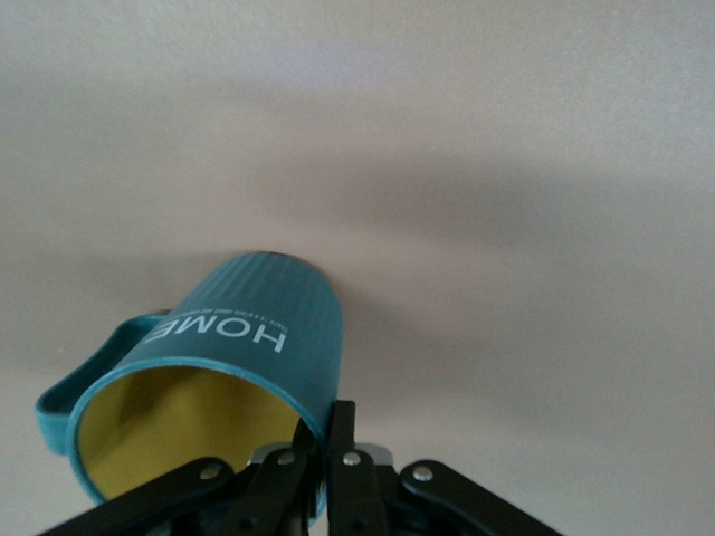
[request] What's the depth to the cup located at column 241, row 331 in cm?
[reply] 14.0 cm from the camera.
[request] Can you tell how far the point at column 101, row 209 is from the camera in cm?
[reply] Estimated at 19.9 cm.
[request] Identify the one closer to the camera: the point at column 268, row 249 or the point at column 239, row 341.
[reply] The closer one is the point at column 239, row 341.
[request] If I'm looking through this camera, how far away is the point at column 401, row 174 in cm?
[reply] It's roughly 19.6 cm from the lens.
[request] please estimate depth for the point at column 517, row 413
In cm, please.
[reply] It's about 24.8 cm away.
[request] Is the point at column 520, row 139 less than 30 cm away from where the picture was taken?
[reply] Yes.
